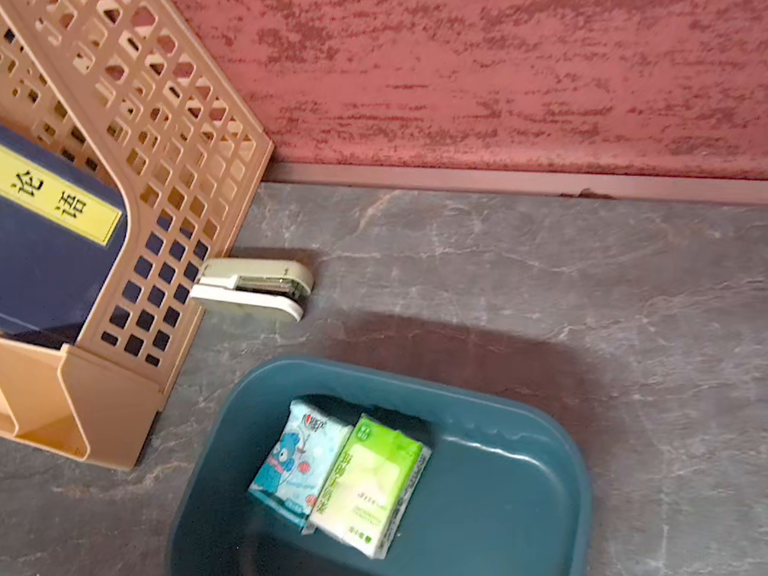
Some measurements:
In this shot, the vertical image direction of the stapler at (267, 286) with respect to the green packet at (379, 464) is up.
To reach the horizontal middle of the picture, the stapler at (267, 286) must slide right.
